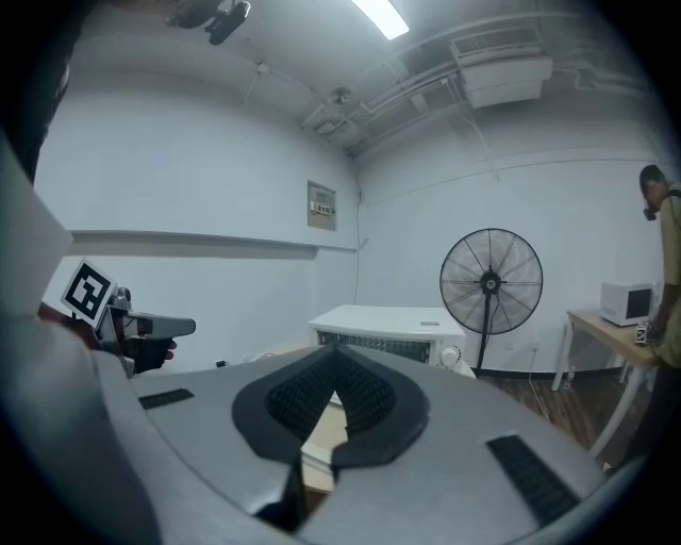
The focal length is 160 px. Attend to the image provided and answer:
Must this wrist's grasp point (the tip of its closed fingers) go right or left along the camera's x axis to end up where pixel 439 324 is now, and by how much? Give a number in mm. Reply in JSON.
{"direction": "right", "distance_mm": 275}

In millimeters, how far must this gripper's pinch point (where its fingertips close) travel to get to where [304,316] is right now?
1778

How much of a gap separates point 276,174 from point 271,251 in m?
0.80

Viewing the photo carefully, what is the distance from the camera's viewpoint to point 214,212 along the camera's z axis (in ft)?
3.42

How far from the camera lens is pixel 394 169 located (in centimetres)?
191.3

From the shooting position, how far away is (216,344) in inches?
43.57

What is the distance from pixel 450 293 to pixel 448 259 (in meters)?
0.28

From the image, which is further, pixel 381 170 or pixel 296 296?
pixel 381 170

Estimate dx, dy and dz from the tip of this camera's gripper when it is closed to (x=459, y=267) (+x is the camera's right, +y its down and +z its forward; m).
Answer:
(0.971, -0.063, 1.000)

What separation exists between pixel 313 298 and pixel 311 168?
1.57 metres

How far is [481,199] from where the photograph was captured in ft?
4.06

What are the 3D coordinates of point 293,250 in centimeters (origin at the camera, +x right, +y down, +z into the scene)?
(-49.6, -20.2, 172.3)

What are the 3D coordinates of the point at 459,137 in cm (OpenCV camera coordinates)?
(140.5, -152.6, 128.7)

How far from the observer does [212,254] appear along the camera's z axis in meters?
1.15

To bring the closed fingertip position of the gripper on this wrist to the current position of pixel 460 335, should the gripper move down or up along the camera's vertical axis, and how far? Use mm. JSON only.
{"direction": "down", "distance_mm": 99}

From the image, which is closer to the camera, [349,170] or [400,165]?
[400,165]

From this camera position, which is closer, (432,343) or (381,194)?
(432,343)

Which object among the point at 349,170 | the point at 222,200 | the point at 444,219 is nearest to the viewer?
the point at 222,200

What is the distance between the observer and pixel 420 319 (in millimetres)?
425

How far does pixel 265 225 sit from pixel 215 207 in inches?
17.74

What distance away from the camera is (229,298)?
1.23 metres

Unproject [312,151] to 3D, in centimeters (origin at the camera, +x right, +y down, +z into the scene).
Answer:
(-33.1, -149.8, 177.4)

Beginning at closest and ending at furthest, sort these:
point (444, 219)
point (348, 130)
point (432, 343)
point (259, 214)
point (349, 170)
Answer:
1. point (432, 343)
2. point (259, 214)
3. point (444, 219)
4. point (348, 130)
5. point (349, 170)

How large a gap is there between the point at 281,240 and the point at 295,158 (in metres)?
1.00

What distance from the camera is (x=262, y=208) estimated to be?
1338mm

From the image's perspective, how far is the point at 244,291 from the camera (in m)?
1.33

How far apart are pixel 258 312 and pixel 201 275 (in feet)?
1.97
